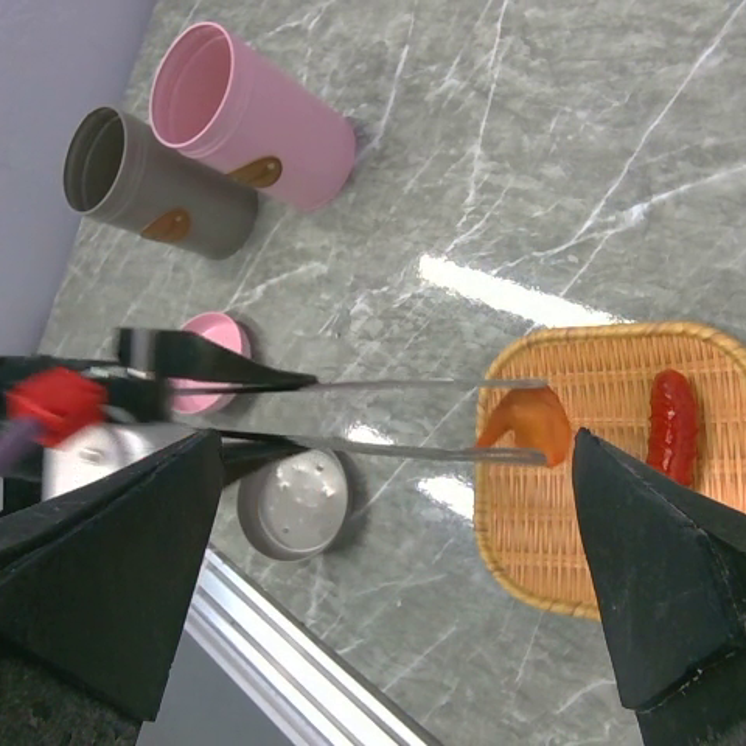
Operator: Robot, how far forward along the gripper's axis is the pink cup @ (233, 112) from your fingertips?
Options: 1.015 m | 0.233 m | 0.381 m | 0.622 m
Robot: 0.381 m
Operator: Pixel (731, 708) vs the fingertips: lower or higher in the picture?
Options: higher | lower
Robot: lower
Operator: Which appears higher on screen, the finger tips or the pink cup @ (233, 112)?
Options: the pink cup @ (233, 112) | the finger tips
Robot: the pink cup @ (233, 112)
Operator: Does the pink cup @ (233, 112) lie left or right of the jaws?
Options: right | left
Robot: left
